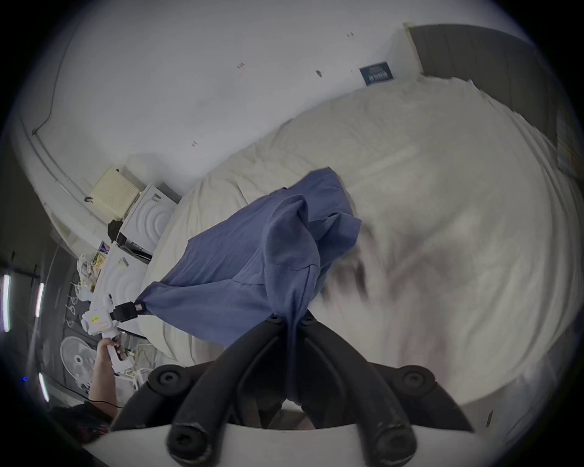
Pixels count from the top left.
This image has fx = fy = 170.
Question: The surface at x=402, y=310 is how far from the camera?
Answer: Looking through the camera, the surface at x=402, y=310 is about 0.181 metres away.

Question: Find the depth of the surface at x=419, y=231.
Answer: The photo places the surface at x=419, y=231 at a depth of 0.217 metres.

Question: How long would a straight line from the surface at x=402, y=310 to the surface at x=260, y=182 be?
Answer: The distance from the surface at x=402, y=310 to the surface at x=260, y=182 is 0.524 metres.

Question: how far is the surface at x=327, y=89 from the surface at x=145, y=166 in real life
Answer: The Euclidean distance from the surface at x=145, y=166 to the surface at x=327, y=89 measures 1.659 metres.

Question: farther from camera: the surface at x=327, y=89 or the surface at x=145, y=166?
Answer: Between the surface at x=327, y=89 and the surface at x=145, y=166, the one lying at greater depth is the surface at x=145, y=166.

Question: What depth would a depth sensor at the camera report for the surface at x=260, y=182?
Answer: The surface at x=260, y=182 has a depth from the camera of 0.553 metres.

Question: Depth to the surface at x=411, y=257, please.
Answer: Along the camera's viewing axis, the surface at x=411, y=257 is 0.209 metres out.

